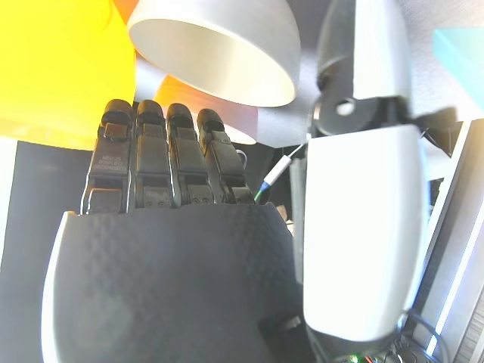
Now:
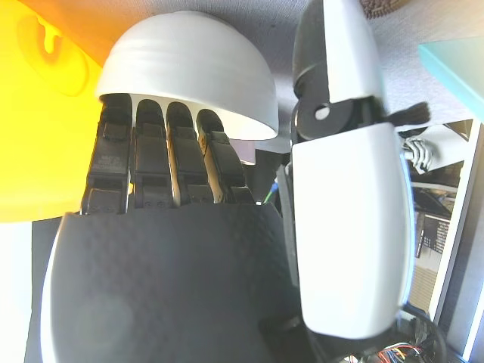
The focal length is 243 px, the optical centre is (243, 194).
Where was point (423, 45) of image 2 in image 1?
[439, 31]
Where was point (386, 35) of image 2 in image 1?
[408, 16]
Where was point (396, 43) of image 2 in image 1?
[415, 25]
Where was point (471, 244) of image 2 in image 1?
[445, 246]
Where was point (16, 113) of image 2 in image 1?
[41, 31]
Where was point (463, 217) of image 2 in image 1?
[441, 221]
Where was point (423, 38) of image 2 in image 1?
[440, 23]
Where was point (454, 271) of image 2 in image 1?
[427, 270]
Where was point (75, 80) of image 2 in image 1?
[99, 16]
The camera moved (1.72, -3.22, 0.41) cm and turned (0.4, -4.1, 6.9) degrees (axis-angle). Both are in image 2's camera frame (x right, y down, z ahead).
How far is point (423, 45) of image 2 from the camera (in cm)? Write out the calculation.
In image 1: (439, 31)
Lens distortion: too large to triangulate
Estimated depth ≈ 13.1 cm
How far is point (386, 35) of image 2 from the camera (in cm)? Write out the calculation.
In image 1: (408, 16)
Lens distortion: too large to triangulate
Estimated depth ≈ 13.1 cm
